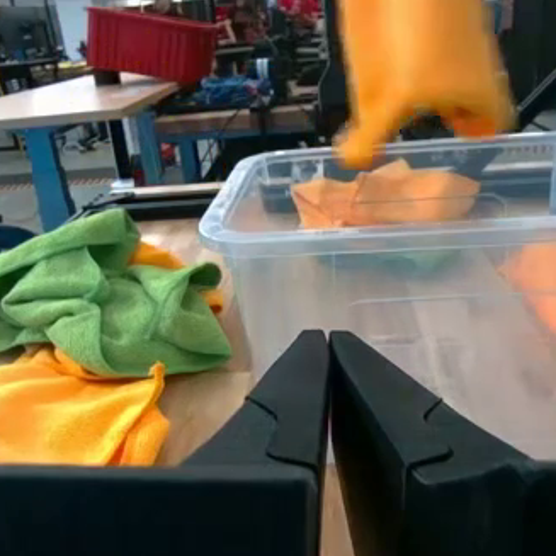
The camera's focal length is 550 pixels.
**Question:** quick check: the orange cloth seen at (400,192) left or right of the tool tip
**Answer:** Right

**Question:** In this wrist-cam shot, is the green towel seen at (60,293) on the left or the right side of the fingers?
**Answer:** Left

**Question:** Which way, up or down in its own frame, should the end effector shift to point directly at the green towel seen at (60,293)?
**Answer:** Down

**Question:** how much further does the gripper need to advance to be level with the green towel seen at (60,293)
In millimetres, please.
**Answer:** 308 millimetres

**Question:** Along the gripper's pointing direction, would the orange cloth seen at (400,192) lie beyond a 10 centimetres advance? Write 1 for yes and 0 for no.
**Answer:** 1

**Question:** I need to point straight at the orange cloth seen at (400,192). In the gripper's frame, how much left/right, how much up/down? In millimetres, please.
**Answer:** 76 millimetres right / 34 millimetres down

